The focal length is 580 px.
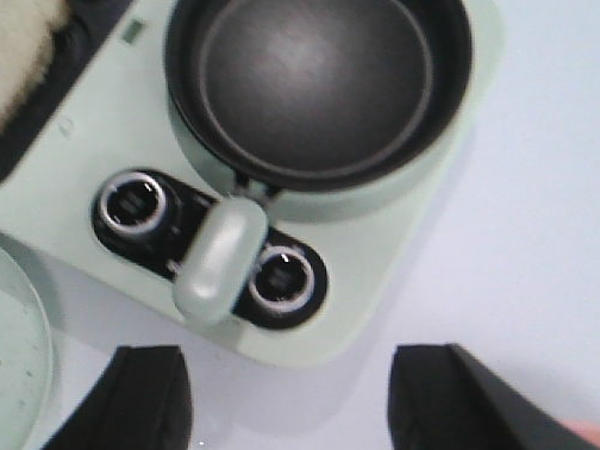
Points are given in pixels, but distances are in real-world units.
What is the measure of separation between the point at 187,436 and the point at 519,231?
318mm

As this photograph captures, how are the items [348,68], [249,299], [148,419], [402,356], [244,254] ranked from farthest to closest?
[348,68] → [249,299] → [244,254] → [402,356] → [148,419]

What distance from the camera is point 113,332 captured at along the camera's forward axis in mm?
344

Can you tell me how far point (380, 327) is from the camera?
0.357 meters

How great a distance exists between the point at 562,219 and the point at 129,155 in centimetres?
27.2

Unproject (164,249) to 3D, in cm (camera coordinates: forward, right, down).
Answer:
(29.7, -6.9, 1.3)

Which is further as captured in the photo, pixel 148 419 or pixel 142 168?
pixel 142 168

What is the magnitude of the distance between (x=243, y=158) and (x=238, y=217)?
0.046 meters

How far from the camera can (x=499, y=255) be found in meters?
0.373

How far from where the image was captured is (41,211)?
0.302 meters

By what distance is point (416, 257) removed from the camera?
369 mm

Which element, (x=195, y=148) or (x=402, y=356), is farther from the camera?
(x=195, y=148)

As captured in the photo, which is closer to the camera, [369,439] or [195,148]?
[195,148]

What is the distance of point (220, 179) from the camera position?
0.309m

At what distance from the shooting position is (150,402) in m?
0.088

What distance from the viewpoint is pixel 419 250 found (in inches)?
14.60

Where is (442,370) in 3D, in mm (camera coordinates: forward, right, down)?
(100, 24, 25)

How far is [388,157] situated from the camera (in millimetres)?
315

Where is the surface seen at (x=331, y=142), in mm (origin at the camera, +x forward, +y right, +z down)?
(316, 17, -45)

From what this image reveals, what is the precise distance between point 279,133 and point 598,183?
222 mm

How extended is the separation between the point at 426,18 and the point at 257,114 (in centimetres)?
11.4

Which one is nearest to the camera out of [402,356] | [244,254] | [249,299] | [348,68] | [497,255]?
[402,356]
